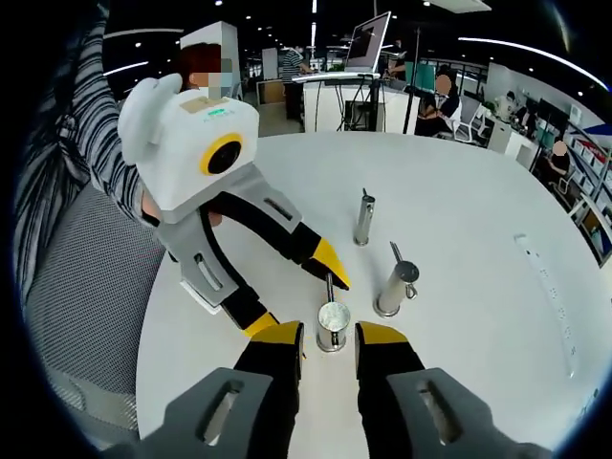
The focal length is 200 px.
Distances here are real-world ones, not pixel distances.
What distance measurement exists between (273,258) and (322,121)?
6.409ft

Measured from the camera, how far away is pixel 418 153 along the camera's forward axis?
1.409ft

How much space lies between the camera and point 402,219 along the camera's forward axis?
264 mm

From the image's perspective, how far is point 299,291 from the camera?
0.195 meters

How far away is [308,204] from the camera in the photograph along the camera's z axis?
0.289 metres

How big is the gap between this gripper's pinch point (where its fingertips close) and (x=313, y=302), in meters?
0.062

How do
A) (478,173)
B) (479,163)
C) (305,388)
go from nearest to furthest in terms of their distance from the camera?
(305,388) → (478,173) → (479,163)

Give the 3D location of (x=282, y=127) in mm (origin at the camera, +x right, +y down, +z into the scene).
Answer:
(-585, -1724, 2924)

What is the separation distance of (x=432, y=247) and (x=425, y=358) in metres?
0.140

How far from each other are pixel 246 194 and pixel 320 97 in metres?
1.935

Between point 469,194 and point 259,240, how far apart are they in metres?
0.391

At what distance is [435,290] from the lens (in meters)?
0.188

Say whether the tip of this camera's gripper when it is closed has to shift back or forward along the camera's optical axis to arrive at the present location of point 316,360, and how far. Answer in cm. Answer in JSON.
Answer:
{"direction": "forward", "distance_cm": 2.2}

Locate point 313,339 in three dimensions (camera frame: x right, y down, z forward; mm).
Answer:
(-5, 93, 161)

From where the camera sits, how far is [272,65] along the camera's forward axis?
3328mm

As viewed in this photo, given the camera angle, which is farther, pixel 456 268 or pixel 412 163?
pixel 412 163

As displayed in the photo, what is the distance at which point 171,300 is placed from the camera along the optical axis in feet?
0.588

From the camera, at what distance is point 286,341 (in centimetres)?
8.6

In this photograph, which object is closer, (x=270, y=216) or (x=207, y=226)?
(x=207, y=226)

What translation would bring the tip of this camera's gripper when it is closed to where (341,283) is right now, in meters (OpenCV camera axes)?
(0.016, -0.020, 0.043)

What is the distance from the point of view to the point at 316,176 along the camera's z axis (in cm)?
34.3

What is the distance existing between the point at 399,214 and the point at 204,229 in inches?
9.67

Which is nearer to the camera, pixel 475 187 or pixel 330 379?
pixel 330 379

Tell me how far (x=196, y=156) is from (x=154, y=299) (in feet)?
0.696

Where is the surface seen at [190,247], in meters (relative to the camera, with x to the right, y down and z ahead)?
(-0.079, 0.008, 0.107)

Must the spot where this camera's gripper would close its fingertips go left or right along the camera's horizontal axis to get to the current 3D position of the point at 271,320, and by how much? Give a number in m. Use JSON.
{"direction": "left", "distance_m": 0.034}

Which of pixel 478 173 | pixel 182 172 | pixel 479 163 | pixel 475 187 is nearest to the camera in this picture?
pixel 182 172
